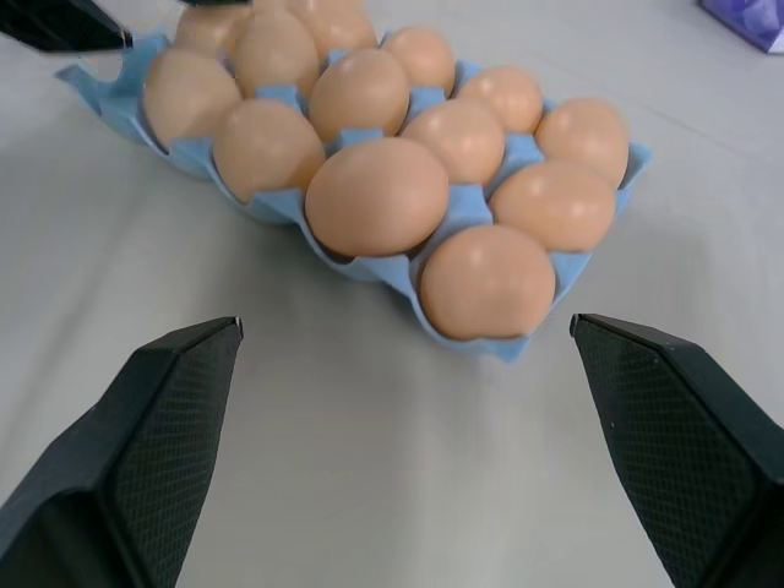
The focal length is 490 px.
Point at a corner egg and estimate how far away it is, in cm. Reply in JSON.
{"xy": [267, 147], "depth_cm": 16.8}
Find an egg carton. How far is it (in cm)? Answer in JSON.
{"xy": [115, 101], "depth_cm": 19.7}
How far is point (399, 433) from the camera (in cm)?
15.4
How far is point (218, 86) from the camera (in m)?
0.19
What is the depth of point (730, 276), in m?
0.21
